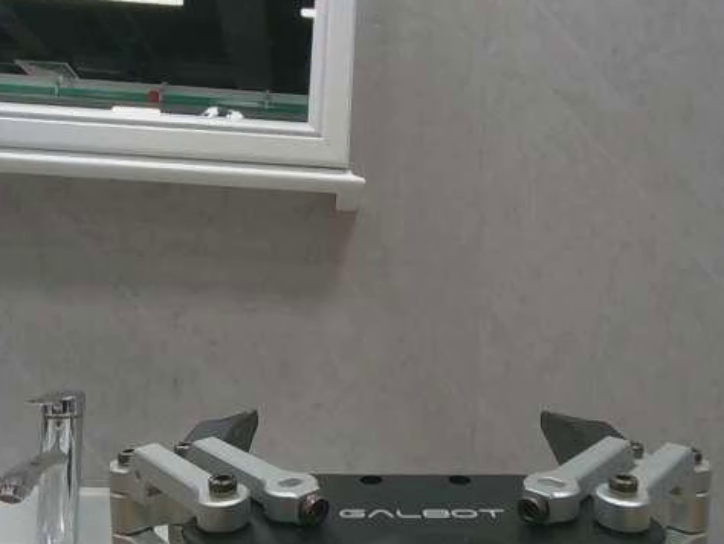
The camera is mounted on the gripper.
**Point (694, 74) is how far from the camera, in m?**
Approx. 0.791 meters.

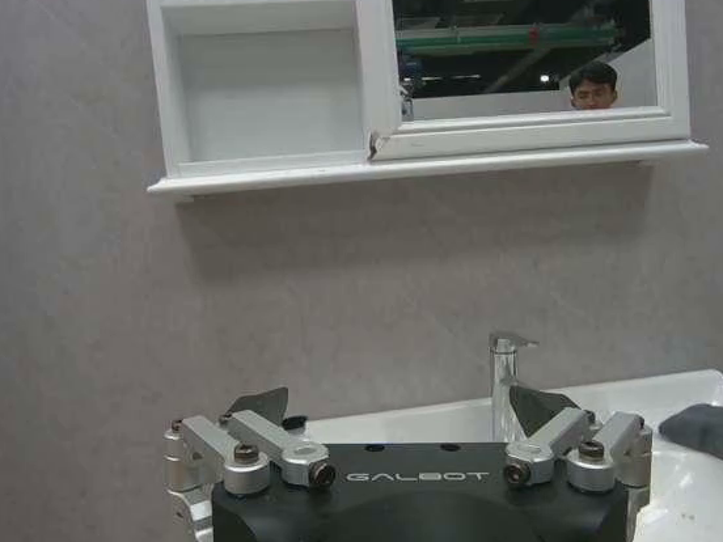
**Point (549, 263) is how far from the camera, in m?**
Approx. 0.823 meters.

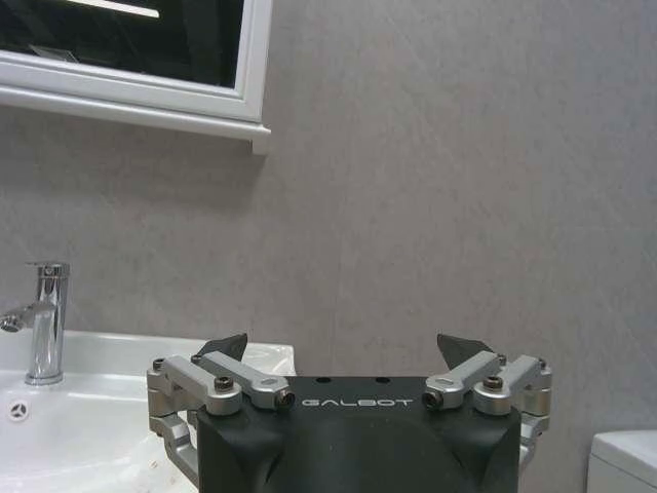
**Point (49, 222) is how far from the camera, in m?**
Approx. 0.697 meters.

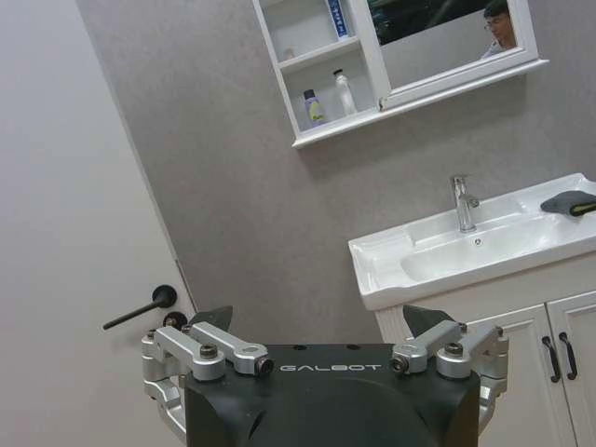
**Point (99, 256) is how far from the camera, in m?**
Approx. 0.586 meters.

